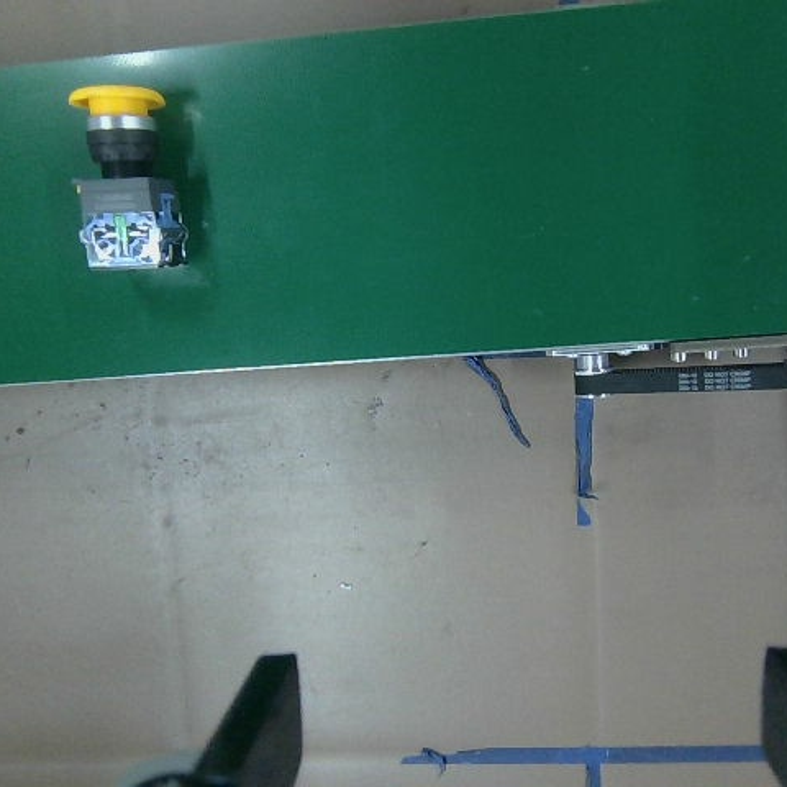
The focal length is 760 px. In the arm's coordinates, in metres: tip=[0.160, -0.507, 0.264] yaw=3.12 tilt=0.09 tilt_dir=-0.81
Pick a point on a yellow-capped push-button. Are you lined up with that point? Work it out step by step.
Yellow-capped push-button: at (104, 99)
Spot straight below the gripper: (525, 473)
Offset right in the image ≈ -0.182 m
Offset up in the image ≈ 0.185 m
Image right, in the arm's axes = (cos(yaw), sin(yaw)) = (cos(3.12), sin(3.12)) = (-1.000, 0.022)
Image up, in the arm's axes = (-sin(yaw), cos(yaw)) = (-0.022, -1.000)
Move = offset right · image right + offset up · image up = -0.182 · (-1.000, 0.022) + 0.185 · (-0.022, -1.000) = (0.178, -0.189) m
Target = tip + move = (0.160, -0.507) + (0.178, -0.189) = (0.338, -0.696) m
Length of the move = √(0.178² + (-0.189)²) = 0.260 m
Lined up (within 0.02 m)? 0.260 ≥ 0.02, so no
